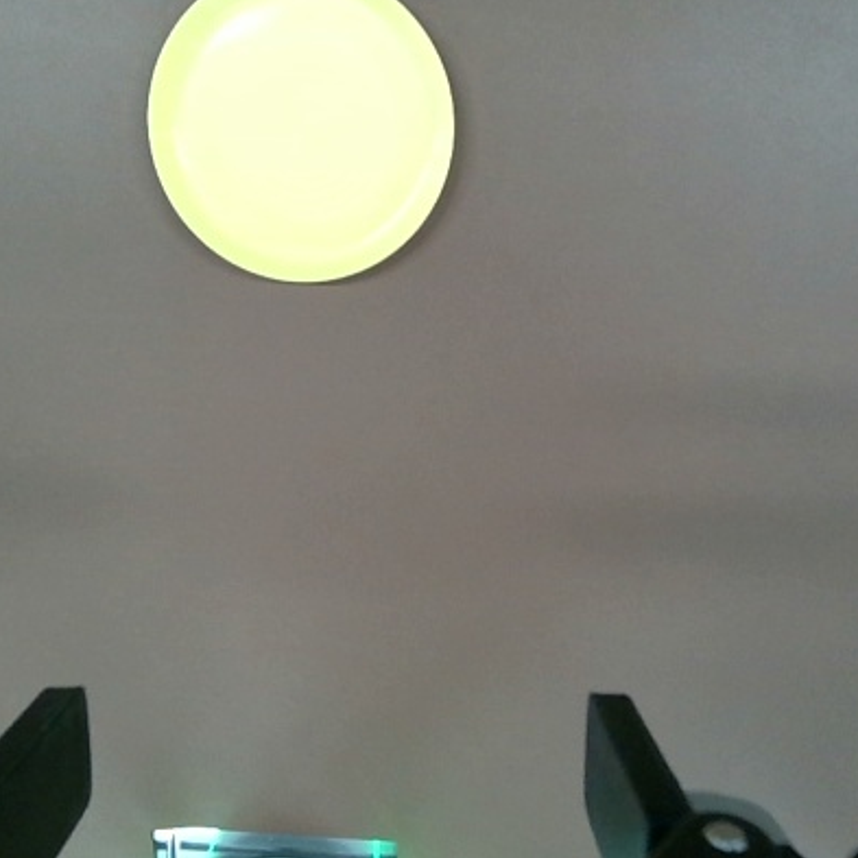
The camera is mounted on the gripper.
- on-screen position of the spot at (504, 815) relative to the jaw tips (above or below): below
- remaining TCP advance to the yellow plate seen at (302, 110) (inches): 15.0
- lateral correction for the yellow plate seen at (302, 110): left
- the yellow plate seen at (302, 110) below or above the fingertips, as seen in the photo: above
